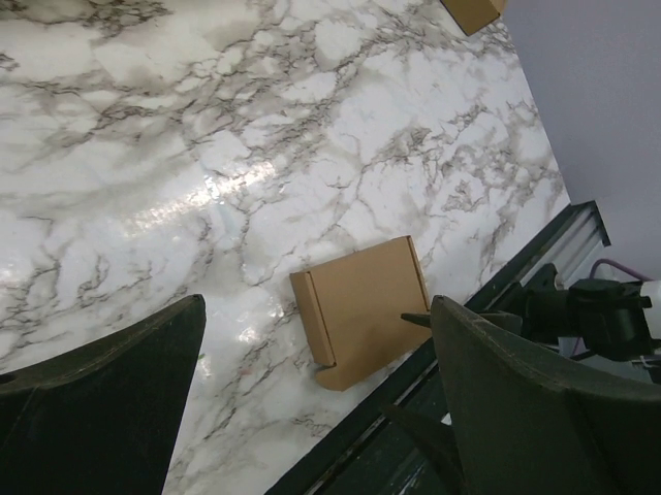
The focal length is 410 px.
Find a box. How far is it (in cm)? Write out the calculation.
Location: (352, 298)
Endpoints: (346, 256), (383, 366)
Apparent size = sqrt((383 - 346)^2 + (366 - 256)^2) = 116 px
True size ≈ 10.8 cm
Depth = focal length * true size / apparent size = 410 * 10.8 / 116 = 38.2 cm
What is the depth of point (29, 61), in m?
0.263
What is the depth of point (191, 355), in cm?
13.5
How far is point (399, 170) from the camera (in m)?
0.454
